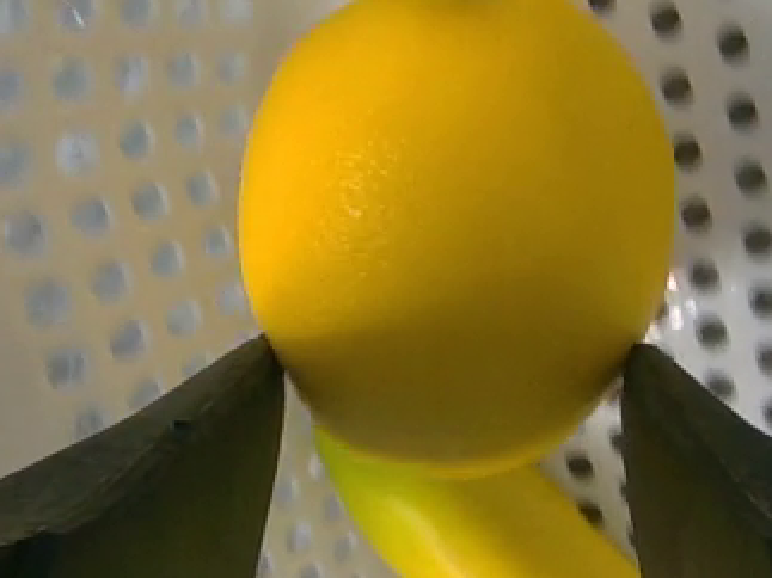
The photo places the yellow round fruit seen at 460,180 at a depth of 12.0 centimetres.
